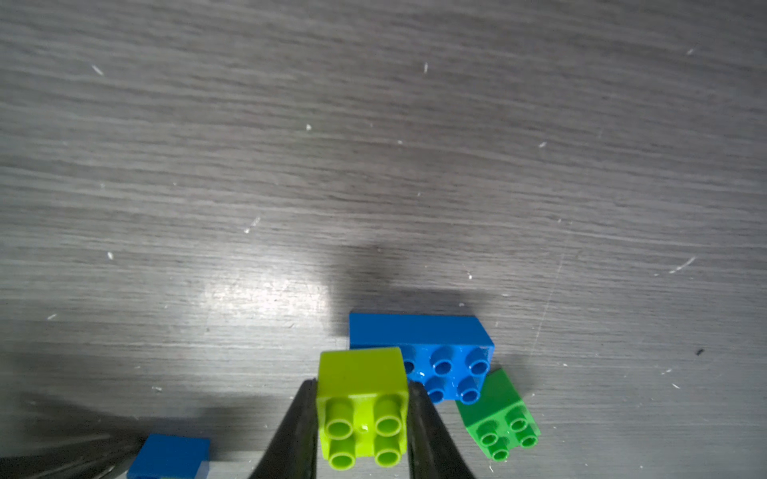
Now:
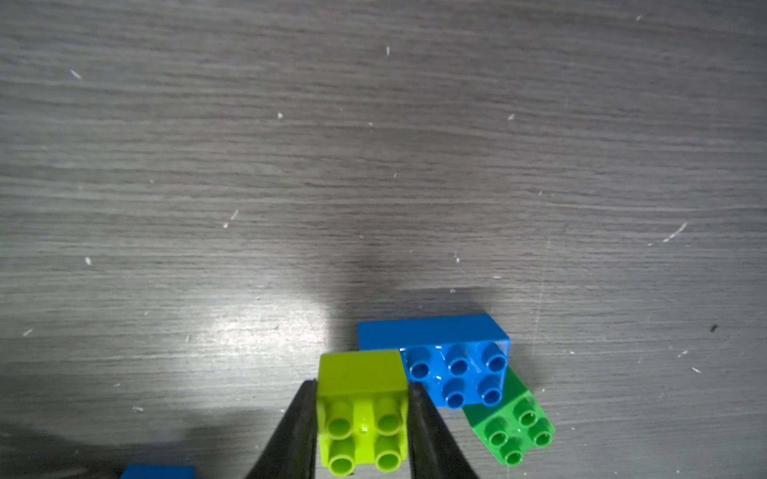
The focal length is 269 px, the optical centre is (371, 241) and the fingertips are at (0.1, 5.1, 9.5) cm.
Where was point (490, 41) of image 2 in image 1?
[533, 66]
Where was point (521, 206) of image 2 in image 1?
[539, 232]
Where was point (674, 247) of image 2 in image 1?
[679, 278]
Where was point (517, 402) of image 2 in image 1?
[510, 409]
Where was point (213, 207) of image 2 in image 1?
[235, 213]
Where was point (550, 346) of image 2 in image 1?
[545, 358]
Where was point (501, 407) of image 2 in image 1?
[493, 412]
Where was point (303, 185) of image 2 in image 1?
[326, 197]
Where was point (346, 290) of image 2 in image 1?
[359, 297]
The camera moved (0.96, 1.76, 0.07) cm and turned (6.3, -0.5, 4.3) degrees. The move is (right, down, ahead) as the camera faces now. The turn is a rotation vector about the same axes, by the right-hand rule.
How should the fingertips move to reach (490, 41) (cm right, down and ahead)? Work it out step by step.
Match in image 1: (533, 66)
Lens distortion: small
With the camera's turn undone = (533, 66) rotated by (-6.3, 0.5, -4.3) degrees = (514, 94)
Shift in y = 94 - 41 = 53 px
Pixels from centre = 94 - 241 = -147 px
Depth = (focal length * move down - pixels from centre * move ahead) / shift = (269 * 1.76 - (-147) * 0.07) / 53 = (473.44 - (-10.29)) / 53 = 483.73 / 53 = 9.1 cm
Right of the camera ≈ 4.1 cm
Down from the camera ≈ -6.3 cm
From the fingertips = (right, down, depth) - fingertips = (4.1, -6.3, 9.1) - (0.1, 5.1, 9.5) = (4.0, -11.4, -0.4) cm
Between the fingers? no
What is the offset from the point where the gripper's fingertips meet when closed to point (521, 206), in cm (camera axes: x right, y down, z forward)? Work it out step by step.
Match in image 1: (539, 232)
Lens distortion: small
With the camera's turn undone = (539, 232) rotated by (-6.3, 0.5, -4.3) degrees = (542, 249)
Shift in y = 249 - 206 = 43 px
Pixels from centre = 249 - 241 = 8 px
Depth = (focal length * move down - pixels from centre * move ahead) / shift = (269 * 1.76 - 8 * 0.07) / 43 = (473.44 - 0.56) / 43 = 472.88 / 43 = 11.0 cm
Right of the camera = (x - centre x) * depth / focal length = (521 - 371) * 11.0 / 269 = 6.1 cm
Down from the camera = (y - centre y) * depth / focal length = (206 - 241) * 11.0 / 269 = -1.4 cm
From the fingertips = (right, down, depth) - fingertips = (6.1, -1.4, 11.0) - (0.1, 5.1, 9.5) = (6.0, -6.5, 1.5) cm
Between the fingers? no
